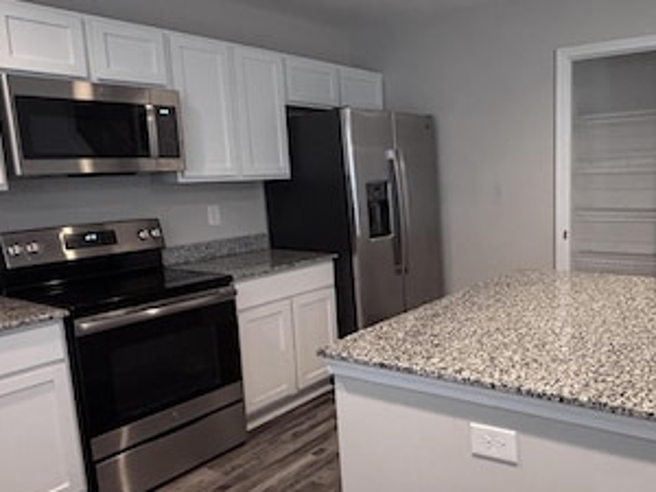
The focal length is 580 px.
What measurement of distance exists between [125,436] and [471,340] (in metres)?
1.68

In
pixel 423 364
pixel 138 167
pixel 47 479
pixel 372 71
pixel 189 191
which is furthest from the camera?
pixel 372 71

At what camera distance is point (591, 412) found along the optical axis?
1162mm

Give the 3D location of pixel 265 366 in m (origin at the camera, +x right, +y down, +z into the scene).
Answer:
(-0.29, 0.64, 3.17)

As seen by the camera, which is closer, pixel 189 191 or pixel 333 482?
pixel 333 482

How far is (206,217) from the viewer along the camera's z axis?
143 inches

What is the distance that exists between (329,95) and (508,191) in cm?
134

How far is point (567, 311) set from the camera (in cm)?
179

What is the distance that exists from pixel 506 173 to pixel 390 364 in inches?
105

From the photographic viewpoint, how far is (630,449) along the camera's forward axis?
112cm

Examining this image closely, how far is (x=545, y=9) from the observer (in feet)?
11.3

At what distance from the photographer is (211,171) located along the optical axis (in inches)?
129

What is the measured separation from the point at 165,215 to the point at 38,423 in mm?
1323

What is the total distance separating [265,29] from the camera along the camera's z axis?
3920 millimetres

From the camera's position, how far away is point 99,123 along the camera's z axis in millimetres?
2831

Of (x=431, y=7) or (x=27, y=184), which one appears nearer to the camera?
(x=27, y=184)

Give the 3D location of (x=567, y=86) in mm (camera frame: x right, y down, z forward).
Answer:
(1516, -1005, 3426)

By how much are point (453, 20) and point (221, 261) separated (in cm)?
220

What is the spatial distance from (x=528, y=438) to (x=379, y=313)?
7.68 feet

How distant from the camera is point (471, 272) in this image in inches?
160

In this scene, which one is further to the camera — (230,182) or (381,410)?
(230,182)

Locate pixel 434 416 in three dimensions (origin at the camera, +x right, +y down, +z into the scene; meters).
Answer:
(0.28, 0.44, 1.46)

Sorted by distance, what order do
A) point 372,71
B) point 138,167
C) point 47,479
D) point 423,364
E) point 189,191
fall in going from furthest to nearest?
point 372,71 → point 189,191 → point 138,167 → point 47,479 → point 423,364
